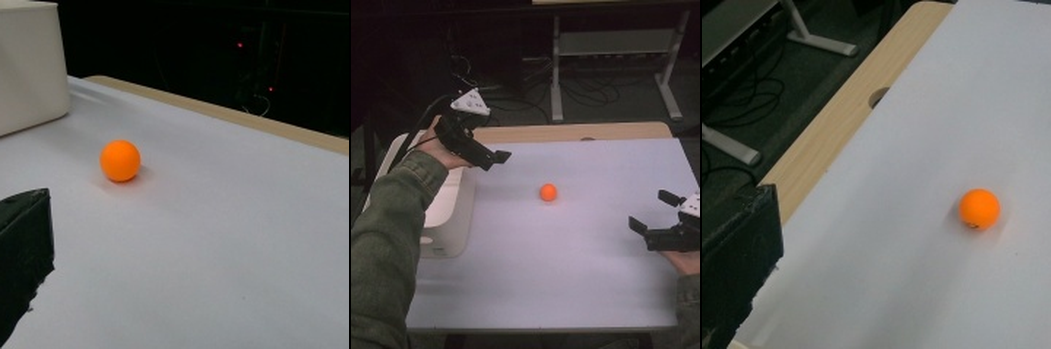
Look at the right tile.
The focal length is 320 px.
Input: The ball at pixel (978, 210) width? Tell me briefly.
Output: 1.6 inches or so.
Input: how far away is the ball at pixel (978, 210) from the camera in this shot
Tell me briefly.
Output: The depth is 11.8 inches.
